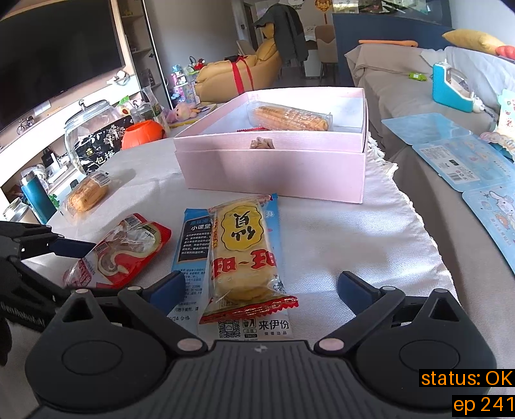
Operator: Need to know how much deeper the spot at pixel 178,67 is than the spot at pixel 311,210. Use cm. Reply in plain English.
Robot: It's 256.2 cm farther away.
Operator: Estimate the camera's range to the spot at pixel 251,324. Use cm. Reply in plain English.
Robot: Estimated at 12.9 cm.
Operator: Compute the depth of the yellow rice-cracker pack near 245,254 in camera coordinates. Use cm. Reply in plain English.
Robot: About 13.7 cm.
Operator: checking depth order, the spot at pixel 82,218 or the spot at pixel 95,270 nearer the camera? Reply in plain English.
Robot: The spot at pixel 95,270 is nearer.
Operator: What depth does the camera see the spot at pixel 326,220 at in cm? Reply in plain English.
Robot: About 19.5 cm from the camera.
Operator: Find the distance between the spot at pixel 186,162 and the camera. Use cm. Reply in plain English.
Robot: Estimated at 25.1 cm.
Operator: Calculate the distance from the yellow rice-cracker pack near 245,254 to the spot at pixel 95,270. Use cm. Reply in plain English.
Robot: Estimated: 14.4 cm.
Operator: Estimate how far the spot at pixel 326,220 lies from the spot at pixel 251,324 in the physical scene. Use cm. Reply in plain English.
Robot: That's roughly 10.7 cm.
